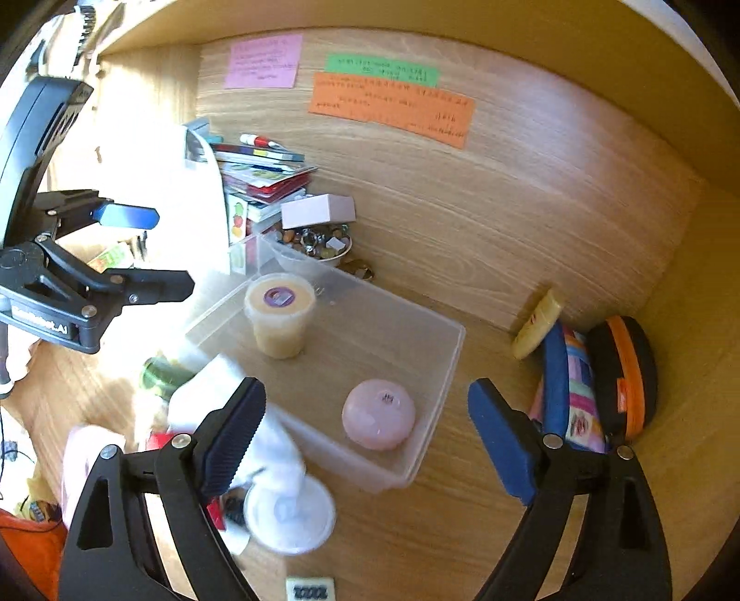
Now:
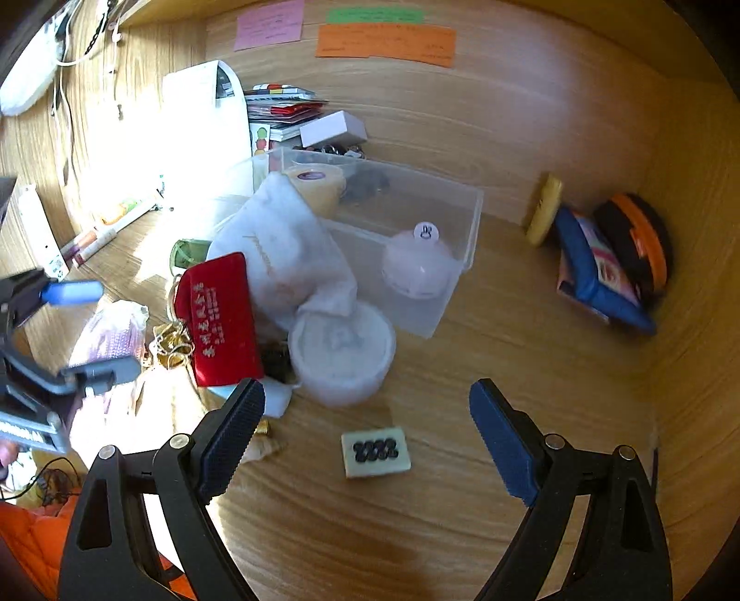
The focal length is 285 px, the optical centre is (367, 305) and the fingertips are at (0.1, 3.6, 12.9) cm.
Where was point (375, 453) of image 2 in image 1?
[311, 594]
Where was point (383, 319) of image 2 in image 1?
[328, 496]
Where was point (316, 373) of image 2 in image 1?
[267, 539]
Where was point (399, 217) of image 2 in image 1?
[373, 335]
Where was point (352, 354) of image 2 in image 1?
[298, 525]
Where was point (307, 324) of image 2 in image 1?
[260, 496]
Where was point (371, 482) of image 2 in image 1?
out of view
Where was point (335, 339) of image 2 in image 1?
[283, 513]
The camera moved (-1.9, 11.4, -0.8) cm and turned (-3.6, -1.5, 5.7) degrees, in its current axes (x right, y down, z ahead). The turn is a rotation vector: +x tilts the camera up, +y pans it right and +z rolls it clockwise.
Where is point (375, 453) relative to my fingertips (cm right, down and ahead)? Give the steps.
In image 1: (311, 594)
Lens distortion: too large to triangulate
Estimated depth ≈ 13.7 cm
Right of the camera ≈ 0.4 cm
Down from the camera ≈ 7.8 cm
Offset = (right, down, depth) - fingertips = (0.4, 7.8, 13.7) - (0.1, 3.6, 12.9) = (0.3, 4.2, 0.8) cm
Would the fingertips close on that exact spot? no
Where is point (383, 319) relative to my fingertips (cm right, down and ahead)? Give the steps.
In image 1: (328, 496)
Lens distortion: too large to triangulate
Estimated depth ≈ 18.1 cm
Right of the camera = (x - centre x) * depth / focal length = (383 - 367) * 18.1 / 285 = 1.0 cm
Down from the camera = (y - centre y) * depth / focal length = (319 - 305) * 18.1 / 285 = 0.9 cm
Offset = (right, down, depth) - fingertips = (1.0, 0.9, 18.1) - (0.1, 3.6, 12.9) = (0.9, -2.7, 5.2) cm
Would the fingertips close on that exact spot? no
